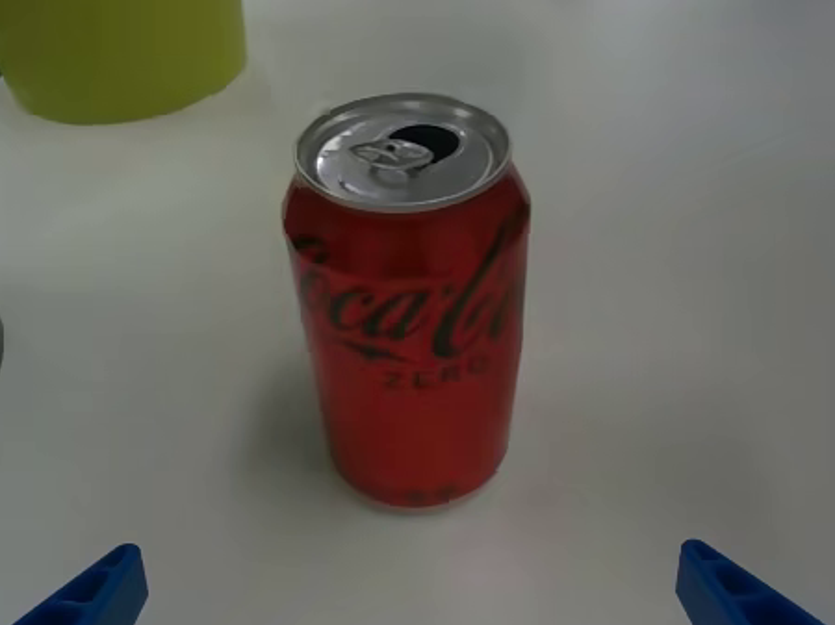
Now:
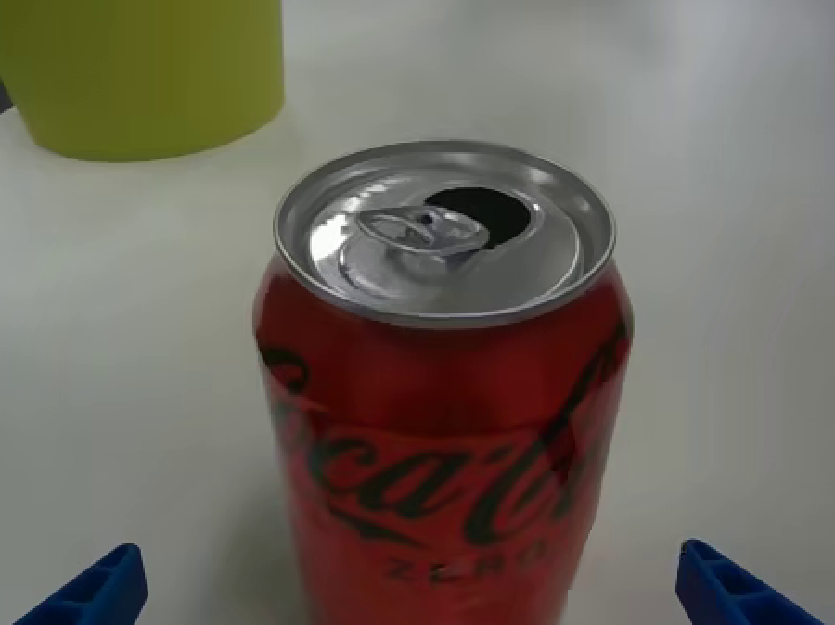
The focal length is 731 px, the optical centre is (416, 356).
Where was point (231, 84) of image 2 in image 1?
[202, 45]
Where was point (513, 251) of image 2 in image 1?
[449, 163]
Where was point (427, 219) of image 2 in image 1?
[392, 148]
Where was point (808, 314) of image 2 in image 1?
[703, 208]
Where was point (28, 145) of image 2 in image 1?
[23, 114]
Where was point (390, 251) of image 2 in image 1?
[371, 169]
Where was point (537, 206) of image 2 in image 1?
[462, 133]
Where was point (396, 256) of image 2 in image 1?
[375, 172]
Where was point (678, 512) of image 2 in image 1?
[597, 363]
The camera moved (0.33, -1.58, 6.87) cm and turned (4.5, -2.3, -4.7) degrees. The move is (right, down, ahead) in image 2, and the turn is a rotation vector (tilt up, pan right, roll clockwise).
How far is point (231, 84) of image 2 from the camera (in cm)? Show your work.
In image 1: (202, 45)
Lens distortion: small
Without the rotation = (202, 45) rotated by (-4.5, 2.3, 4.7) degrees = (262, 99)
Disparity in x = 262 − 231 = 31 px
Pixels from centre = 262 − 416 = -154 px
Depth = (focal length × move right − pixels from centre × move ahead) / disparity = (731 × 0.33 − (-154) × 6.87) / 31 = (241.23 − (-1057.98)) / 31 = 1299.21 / 31 = 41.9 cm
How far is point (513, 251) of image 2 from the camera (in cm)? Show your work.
In image 1: (449, 163)
Lens distortion: small
Without the rotation = (449, 163) rotated by (-4.5, 2.3, 4.7) degrees = (491, 227)
Disparity in y = 227 − 251 = -24 px
Pixels from centre = 227 − 356 = -129 px
Depth = (focal length × move down − pixels from centre × move ahead) / disparity = (731 × (-1.58) − (-129) × 6.87) / (-24) = (-1154.98 − (-886.23)) / (-24) = -268.75 / (-24) = 11.2 cm
